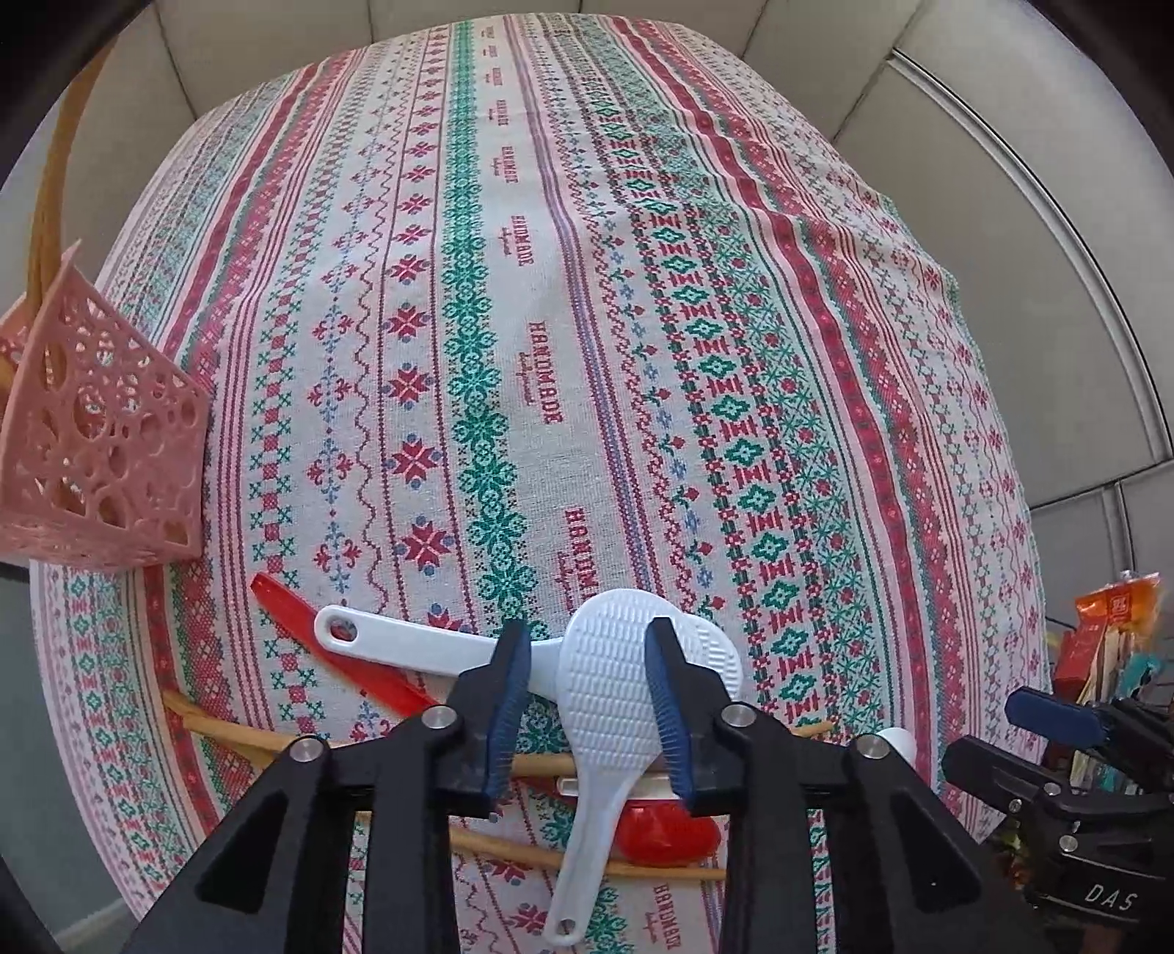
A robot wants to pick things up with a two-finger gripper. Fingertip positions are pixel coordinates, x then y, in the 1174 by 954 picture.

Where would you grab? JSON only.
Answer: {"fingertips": [[298, 580], [511, 695]]}

